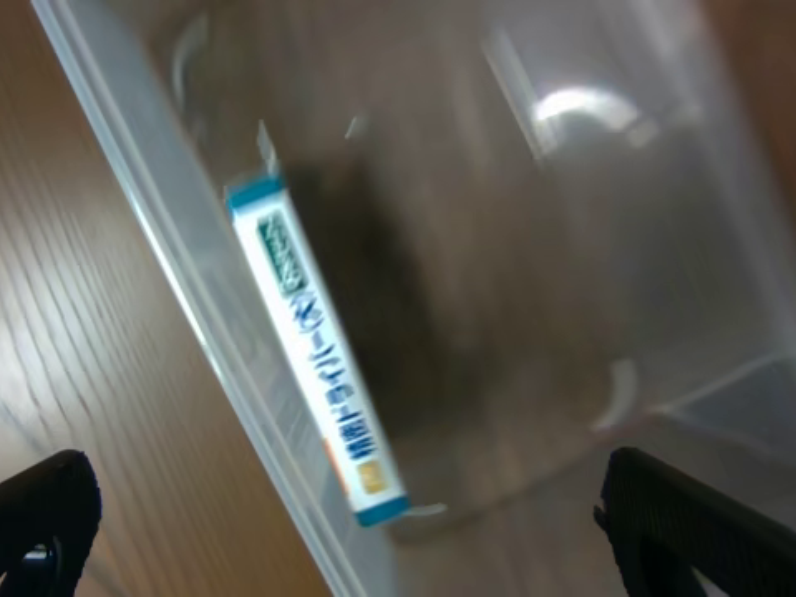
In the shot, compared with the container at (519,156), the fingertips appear lower.
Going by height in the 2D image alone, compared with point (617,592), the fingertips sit higher.
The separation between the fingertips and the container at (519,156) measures 9 in.
